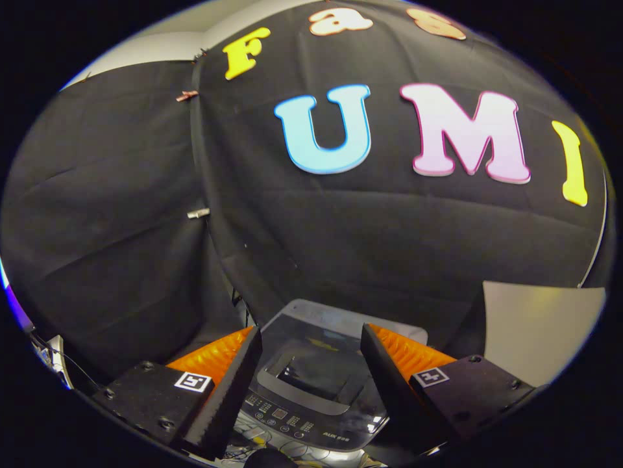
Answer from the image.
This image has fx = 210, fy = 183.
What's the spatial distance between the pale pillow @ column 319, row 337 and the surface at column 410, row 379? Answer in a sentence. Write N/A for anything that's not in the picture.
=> N/A
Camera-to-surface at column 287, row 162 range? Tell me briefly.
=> Close to 26.5 inches.
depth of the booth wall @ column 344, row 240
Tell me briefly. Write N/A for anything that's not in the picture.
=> Close to 26.8 inches.
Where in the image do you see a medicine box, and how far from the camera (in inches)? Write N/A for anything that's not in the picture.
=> N/A
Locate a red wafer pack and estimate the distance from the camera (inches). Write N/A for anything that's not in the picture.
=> N/A
